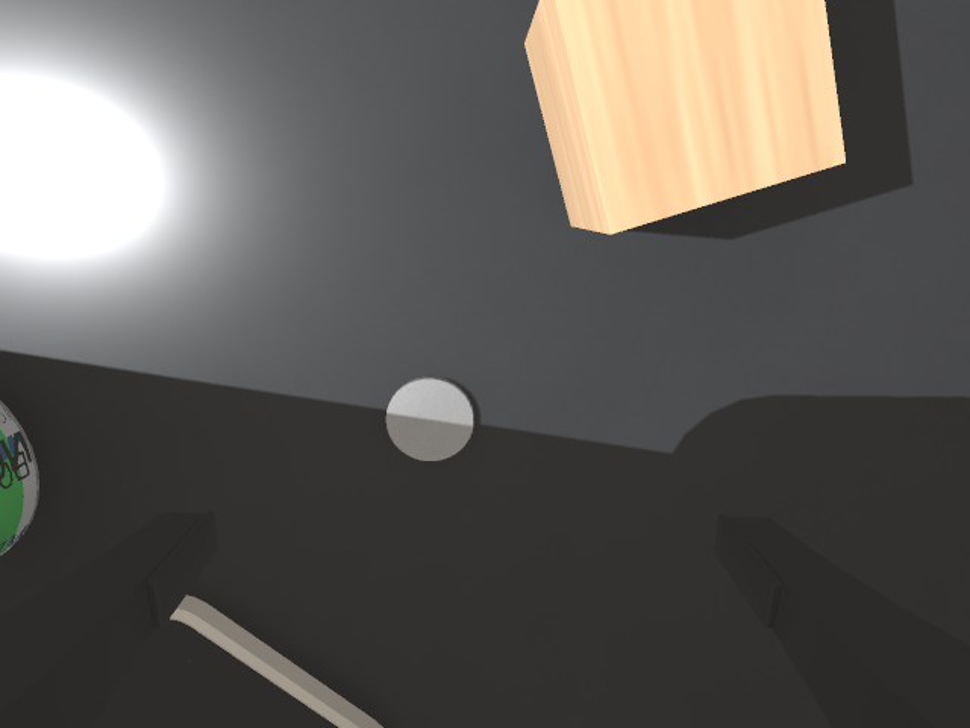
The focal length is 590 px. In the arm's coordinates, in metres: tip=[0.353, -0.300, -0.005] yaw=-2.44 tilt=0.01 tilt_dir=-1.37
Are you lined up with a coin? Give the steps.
Coin: at (429, 419)
Going straight down, the gripper lands at: (468, 442)
Offset right in the image ≈ -0.009 m
Offset up in the image ≈ 0.006 m
Image right, in the arm's axes = (cos(yaw), sin(yaw)) = (cos(-2.44), sin(-2.44)) = (-0.764, -0.645)
Image up, in the arm's axes = (-sin(yaw), cos(yaw)) = (0.645, -0.764)
Move = offset right * image right + offset up * image up = -0.009 * (-0.764, -0.645) + 0.006 * (0.645, -0.764) = (0.011, 0.001) m
Goal = tip + move = (0.353, -0.300) + (0.011, 0.001) = (0.364, -0.299) m
Distance to move = sqrt(0.011^2 + 0.001^2) = 0.011 m
Lined up (within 0.02 m)? 0.011 < 0.02, so yes
